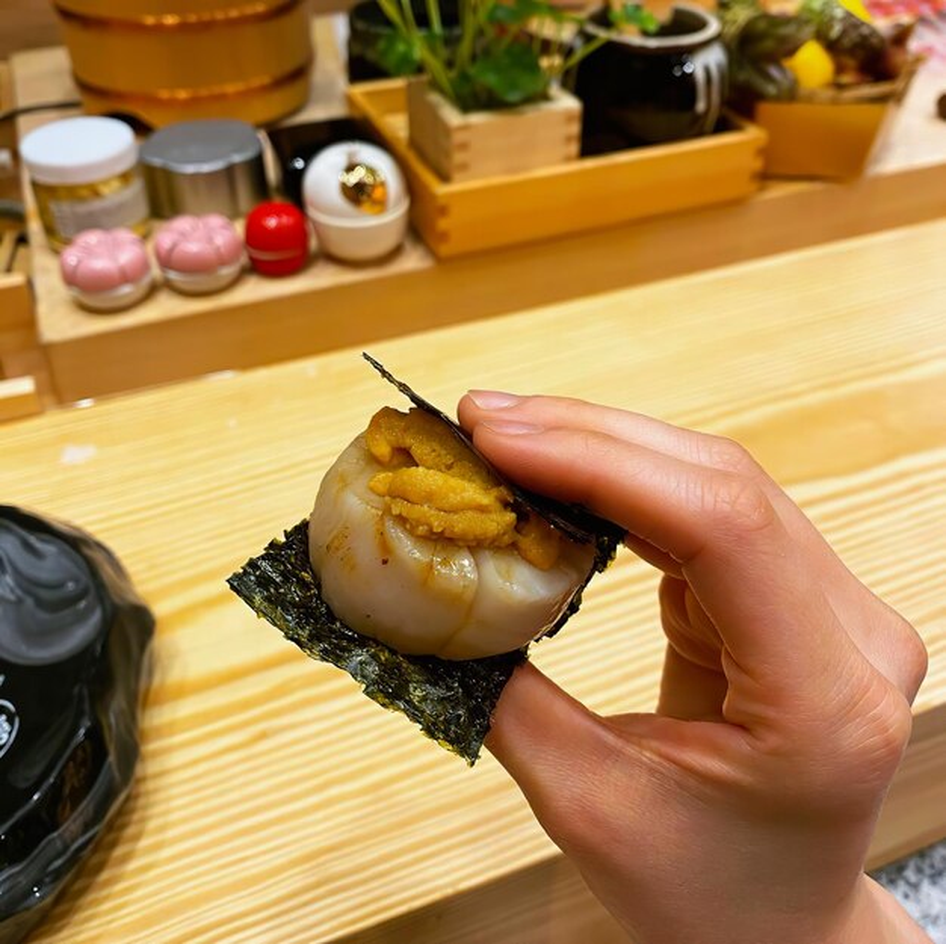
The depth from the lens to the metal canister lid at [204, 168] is 990 mm.
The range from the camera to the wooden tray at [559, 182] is 983 mm.
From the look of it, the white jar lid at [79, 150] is 953 mm from the camera.
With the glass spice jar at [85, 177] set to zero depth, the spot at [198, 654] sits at -247 mm.
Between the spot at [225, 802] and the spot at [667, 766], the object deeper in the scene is the spot at [225, 802].
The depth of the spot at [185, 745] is 678 mm.
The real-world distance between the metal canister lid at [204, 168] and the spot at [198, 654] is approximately 408 mm.
